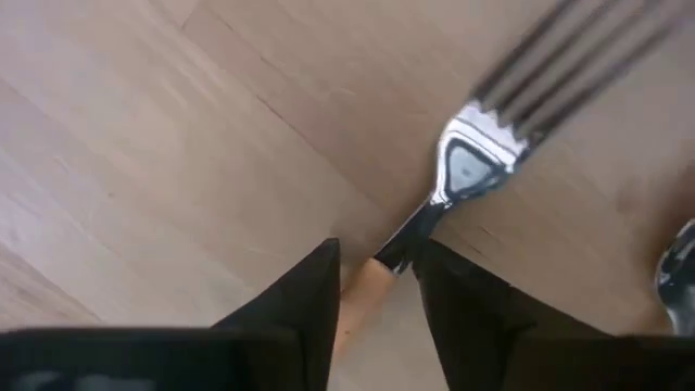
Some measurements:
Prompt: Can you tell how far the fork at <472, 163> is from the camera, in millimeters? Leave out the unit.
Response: 93

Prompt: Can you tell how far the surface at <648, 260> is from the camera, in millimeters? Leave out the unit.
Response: 96

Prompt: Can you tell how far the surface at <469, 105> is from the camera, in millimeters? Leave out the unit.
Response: 90

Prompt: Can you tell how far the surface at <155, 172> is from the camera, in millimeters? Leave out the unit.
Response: 99

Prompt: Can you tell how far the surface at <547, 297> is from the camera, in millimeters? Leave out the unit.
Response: 101

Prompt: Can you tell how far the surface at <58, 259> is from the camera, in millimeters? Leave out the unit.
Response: 108

